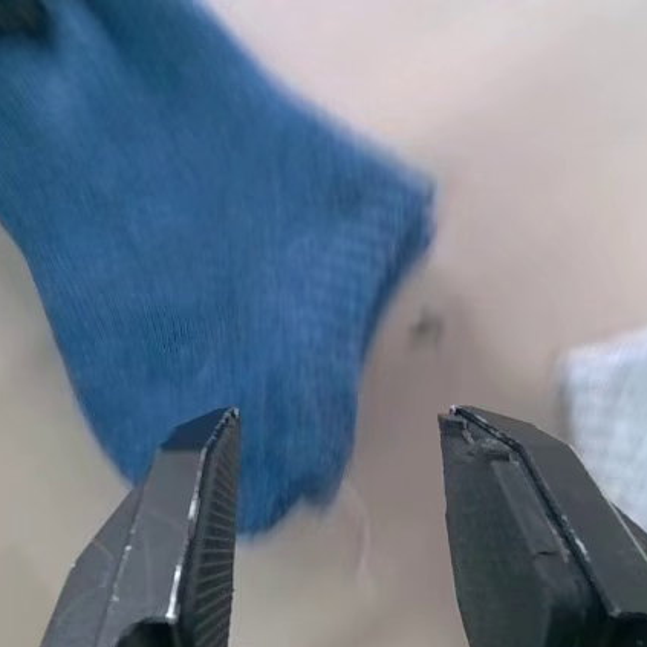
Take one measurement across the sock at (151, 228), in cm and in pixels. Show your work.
Actual span ≈ 8.1 cm
Edge pixels: (37, 288), (342, 129)
Span in the image = √((342 − 37)² + (288 − 129)²) = 344 px
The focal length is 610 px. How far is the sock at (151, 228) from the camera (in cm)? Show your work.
Distance = focal length × actual span / span in the image = 610 × 8.1 / 344 = 14.4 cm
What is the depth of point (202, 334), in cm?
13.3
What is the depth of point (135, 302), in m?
0.138
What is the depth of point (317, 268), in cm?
13.9
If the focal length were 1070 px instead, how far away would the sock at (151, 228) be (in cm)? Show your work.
Distance = focal length × actual span / span in the image = 1070 × 8.1 / 344 = 25.2 cm
